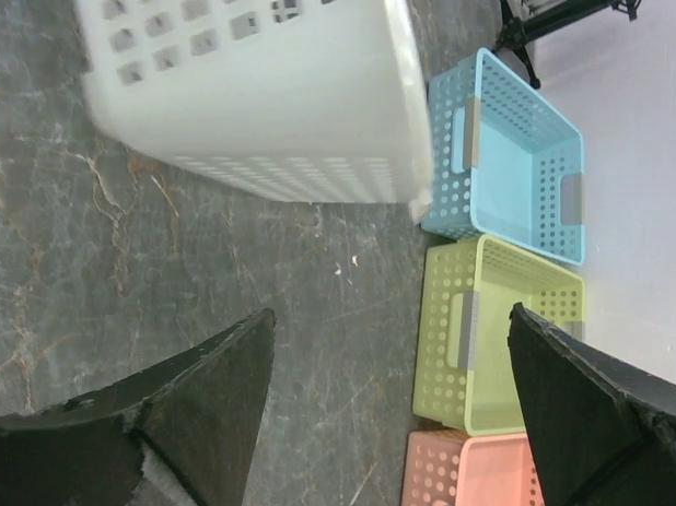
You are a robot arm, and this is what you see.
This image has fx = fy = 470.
the basket at (264, 98) sideways distance from gripper = Left: 0.036 meters.
distance from camera to the basket at (264, 98) = 0.136 meters.
